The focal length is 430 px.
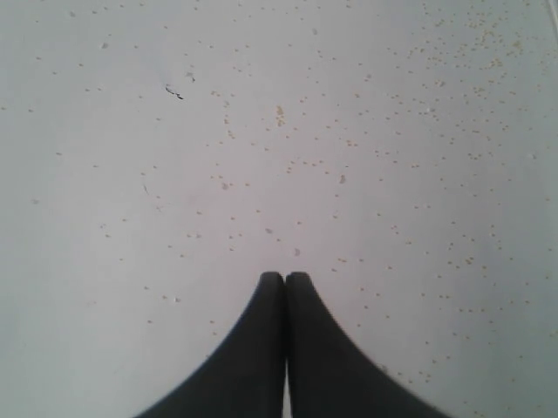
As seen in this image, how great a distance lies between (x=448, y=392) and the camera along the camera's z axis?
0.276 meters

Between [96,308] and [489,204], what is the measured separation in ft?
0.882

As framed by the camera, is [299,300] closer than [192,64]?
Yes

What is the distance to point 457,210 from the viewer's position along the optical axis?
0.970ft

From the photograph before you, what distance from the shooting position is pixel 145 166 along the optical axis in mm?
289

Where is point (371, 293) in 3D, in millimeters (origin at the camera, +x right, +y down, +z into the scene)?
(62, 68, 283)

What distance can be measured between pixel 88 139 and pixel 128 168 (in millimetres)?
33

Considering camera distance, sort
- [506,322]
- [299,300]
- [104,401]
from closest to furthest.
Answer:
1. [299,300]
2. [104,401]
3. [506,322]

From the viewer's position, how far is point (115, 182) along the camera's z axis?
0.286m

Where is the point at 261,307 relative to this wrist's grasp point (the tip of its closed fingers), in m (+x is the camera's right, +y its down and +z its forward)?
(-0.005, -0.006, -0.025)

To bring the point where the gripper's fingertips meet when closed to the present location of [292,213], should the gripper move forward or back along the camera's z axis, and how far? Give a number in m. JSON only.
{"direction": "forward", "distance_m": 0.169}

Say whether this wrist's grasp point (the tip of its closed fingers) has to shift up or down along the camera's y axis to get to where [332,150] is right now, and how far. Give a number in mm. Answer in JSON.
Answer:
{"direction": "up", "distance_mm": 59}

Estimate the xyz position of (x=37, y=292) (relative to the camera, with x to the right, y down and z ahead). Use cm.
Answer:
(-15.0, 6.4, 27.1)

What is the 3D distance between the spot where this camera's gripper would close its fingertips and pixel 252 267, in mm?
164

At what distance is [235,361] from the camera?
0.074 m

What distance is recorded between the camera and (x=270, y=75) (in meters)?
0.306

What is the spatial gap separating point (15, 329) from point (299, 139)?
216 millimetres

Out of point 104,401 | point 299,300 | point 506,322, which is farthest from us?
point 506,322

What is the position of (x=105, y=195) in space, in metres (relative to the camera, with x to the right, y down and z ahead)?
(-0.113, 0.004, 0.284)

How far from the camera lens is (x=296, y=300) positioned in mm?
97

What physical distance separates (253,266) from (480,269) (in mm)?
152

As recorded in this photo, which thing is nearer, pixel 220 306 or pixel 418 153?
pixel 220 306

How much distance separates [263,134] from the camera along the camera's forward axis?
0.976 ft

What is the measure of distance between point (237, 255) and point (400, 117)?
0.150 meters

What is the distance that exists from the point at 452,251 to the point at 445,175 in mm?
52

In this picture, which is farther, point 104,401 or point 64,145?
point 64,145

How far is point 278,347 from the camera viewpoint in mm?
82
